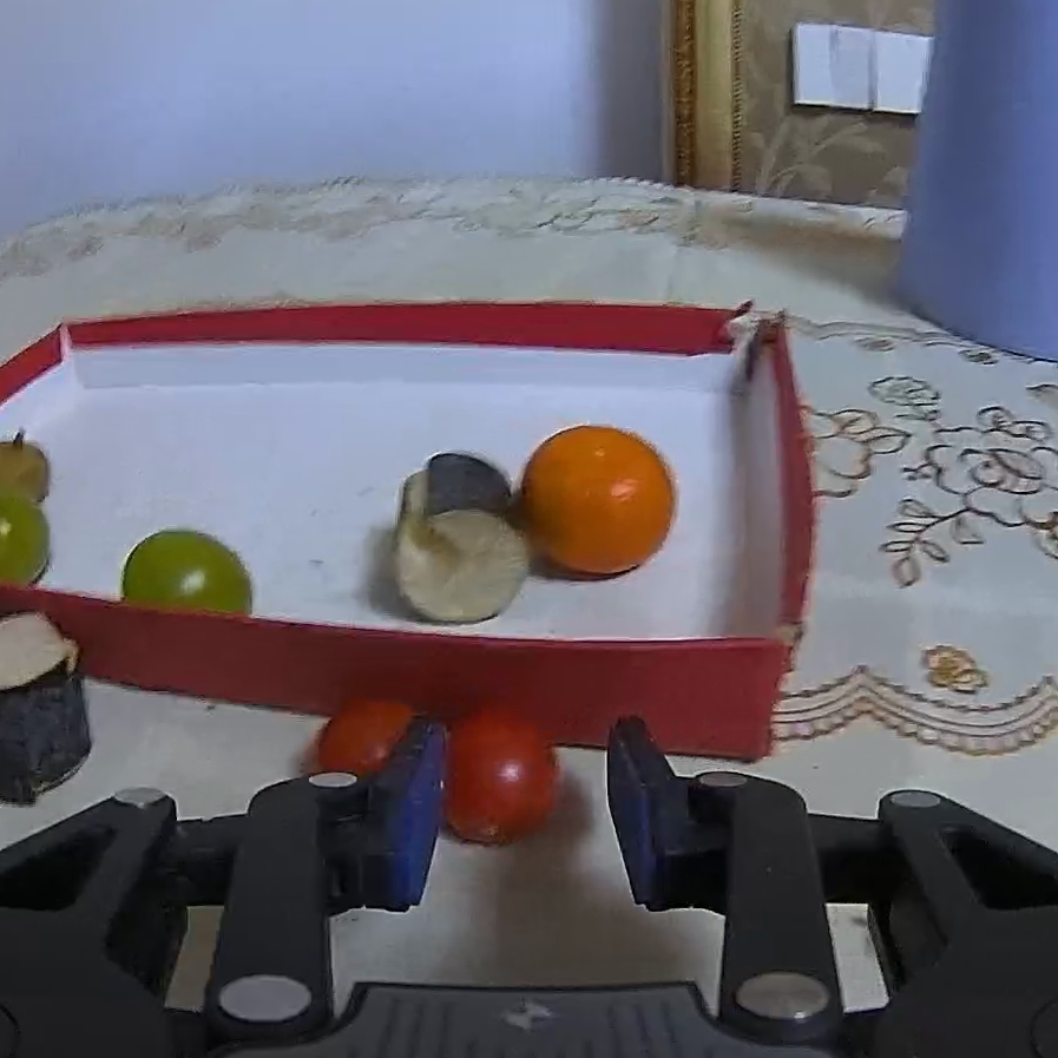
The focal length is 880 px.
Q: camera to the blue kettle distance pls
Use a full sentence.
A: The blue kettle has a depth from the camera of 33.6 centimeters.
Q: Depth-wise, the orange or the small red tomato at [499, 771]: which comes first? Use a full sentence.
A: Of the two, the orange and the small red tomato at [499, 771], the one nearest the camera is the small red tomato.
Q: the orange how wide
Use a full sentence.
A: A grasp on the orange requires a jaw opening of about 4.1 centimeters.
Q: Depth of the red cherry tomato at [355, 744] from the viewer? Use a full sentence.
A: Seen from the camera, the red cherry tomato at [355, 744] lies at a depth of 17.0 centimeters.
